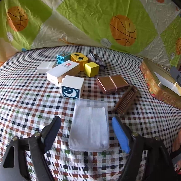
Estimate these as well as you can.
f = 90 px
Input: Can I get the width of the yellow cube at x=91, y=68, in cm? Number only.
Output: 3.8
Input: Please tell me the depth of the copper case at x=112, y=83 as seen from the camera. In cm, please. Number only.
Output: 18.5
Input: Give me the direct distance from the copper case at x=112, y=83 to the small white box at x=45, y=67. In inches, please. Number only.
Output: 6.8
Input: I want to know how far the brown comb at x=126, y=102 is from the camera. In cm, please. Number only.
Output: 16.1
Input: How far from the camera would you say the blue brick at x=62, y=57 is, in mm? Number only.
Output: 222
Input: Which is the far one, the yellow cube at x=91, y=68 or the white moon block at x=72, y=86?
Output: yellow cube
